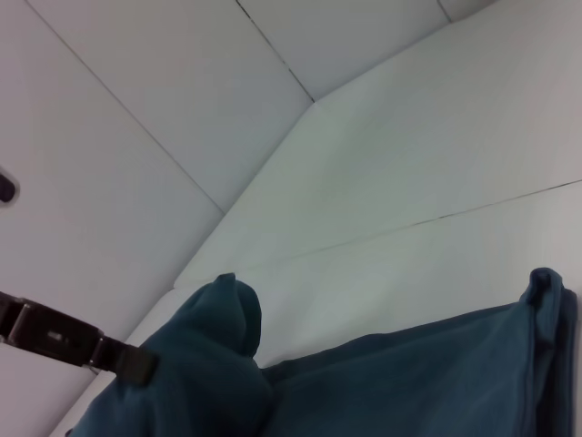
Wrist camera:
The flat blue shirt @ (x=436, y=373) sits 0.38 metres from the camera.
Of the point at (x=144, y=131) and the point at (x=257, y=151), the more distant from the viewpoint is the point at (x=257, y=151).
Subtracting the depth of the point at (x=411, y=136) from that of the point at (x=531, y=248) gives -0.33 metres.
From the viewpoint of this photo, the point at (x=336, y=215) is 0.72 metres away.
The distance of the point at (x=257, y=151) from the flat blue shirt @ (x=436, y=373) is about 0.86 metres.
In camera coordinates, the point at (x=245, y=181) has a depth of 1.15 metres.
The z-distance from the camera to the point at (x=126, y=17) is 1.03 metres.
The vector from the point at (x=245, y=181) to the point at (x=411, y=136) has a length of 0.48 metres.
